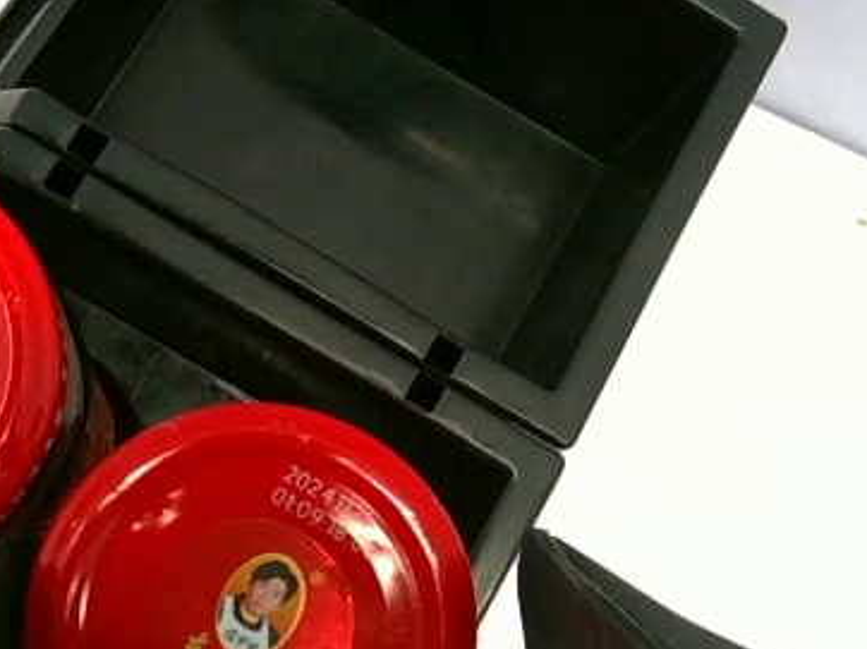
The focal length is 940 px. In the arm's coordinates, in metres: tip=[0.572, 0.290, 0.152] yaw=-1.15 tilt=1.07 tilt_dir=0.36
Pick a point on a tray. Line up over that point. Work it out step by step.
Tray: pixel (604, 319)
Where the gripper would land: (277, 556)
Gap right in the picture ~ 0.076 m
Gap up in the picture ~ 0.057 m
Picture right, in the arm's axes = (cos(yaw), sin(yaw)) = (cos(-1.15), sin(-1.15)) = (0.408, -0.913)
Picture up, in the arm's axes = (-sin(yaw), cos(yaw)) = (0.913, 0.408)
Move = gap right * picture right + gap up * picture up = 0.076 * (0.408, -0.913) + 0.057 * (0.913, 0.408) = (0.083, -0.046) m
Target = tip + move = (0.572, 0.290) + (0.083, -0.046) = (0.655, 0.244) m
Length of the move = sqrt(0.083**2 + (-0.046)**2) = 0.095 m
Lined up to begin with (within 0.02 m)? 0.095 >= 0.02, so no
